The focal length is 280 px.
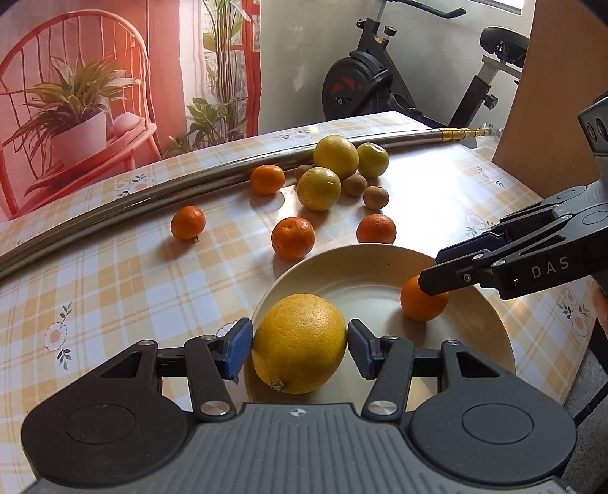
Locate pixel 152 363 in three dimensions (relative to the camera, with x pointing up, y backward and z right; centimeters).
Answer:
(-3.4, -7.8, -4.7)

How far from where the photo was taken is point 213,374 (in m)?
0.076

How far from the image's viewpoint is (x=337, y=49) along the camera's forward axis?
1.239m

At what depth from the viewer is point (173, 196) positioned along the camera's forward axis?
0.957 ft

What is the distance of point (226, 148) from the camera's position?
1.359 feet

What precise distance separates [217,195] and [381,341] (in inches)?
10.57

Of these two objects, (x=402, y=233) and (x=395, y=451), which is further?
(x=402, y=233)

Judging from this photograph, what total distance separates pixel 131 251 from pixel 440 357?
276 millimetres

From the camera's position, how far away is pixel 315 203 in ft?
0.929

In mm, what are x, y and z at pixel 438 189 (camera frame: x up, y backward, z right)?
(97, -355, 197)

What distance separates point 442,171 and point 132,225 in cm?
44.1

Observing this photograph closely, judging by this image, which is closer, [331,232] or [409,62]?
[331,232]

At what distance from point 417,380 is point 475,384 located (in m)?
0.127

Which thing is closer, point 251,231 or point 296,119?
point 251,231

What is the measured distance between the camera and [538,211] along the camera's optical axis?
154 millimetres

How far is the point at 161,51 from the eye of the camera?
1.610 ft

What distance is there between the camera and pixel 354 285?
0.744 feet

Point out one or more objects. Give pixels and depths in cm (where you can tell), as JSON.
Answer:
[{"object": "wooden board", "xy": [551, 95]}, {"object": "green apple", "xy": [372, 160], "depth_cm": 33.2}, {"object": "large yellow citrus", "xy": [300, 344], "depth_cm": 12.8}, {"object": "plate", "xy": [361, 289], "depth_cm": 22.6}, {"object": "metal pole", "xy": [152, 198], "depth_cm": 28.0}, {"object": "orange", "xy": [422, 304], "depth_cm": 18.7}]
